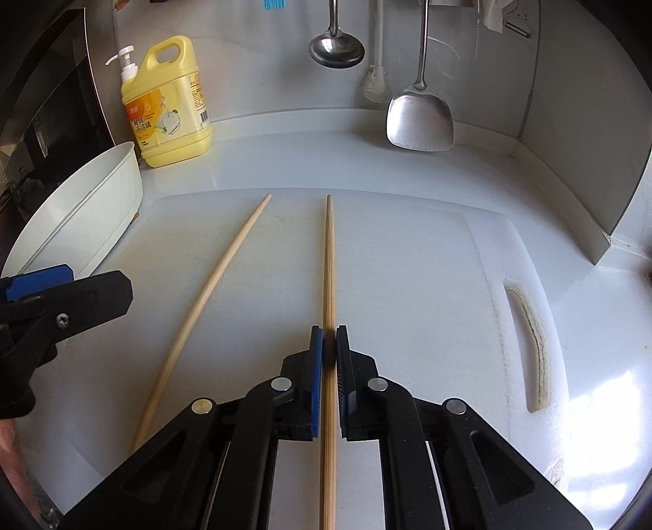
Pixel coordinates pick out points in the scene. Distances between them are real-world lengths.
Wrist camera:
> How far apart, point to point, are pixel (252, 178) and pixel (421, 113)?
Just about 23.0 centimeters.
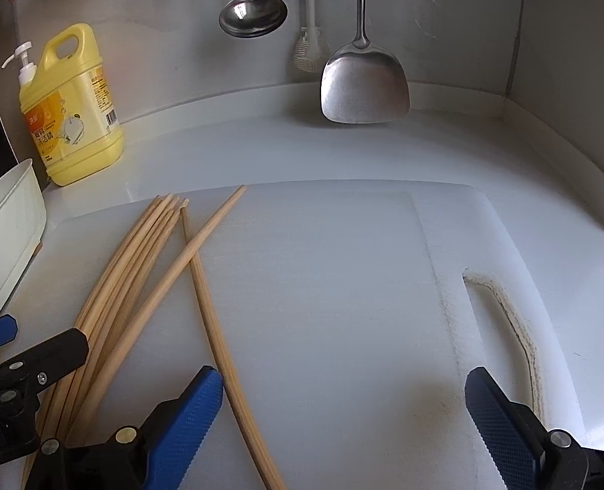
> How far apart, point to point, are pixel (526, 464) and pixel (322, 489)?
Just about 6.8 centimeters.
